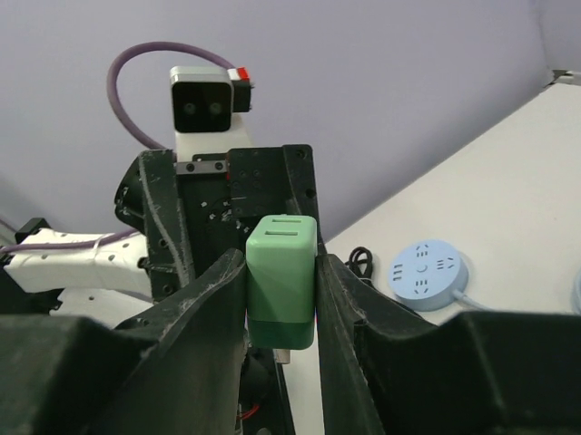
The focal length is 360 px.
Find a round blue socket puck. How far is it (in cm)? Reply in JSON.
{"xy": [428, 270], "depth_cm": 50.0}
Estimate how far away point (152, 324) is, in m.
0.070
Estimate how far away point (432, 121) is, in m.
0.717
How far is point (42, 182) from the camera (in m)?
0.637
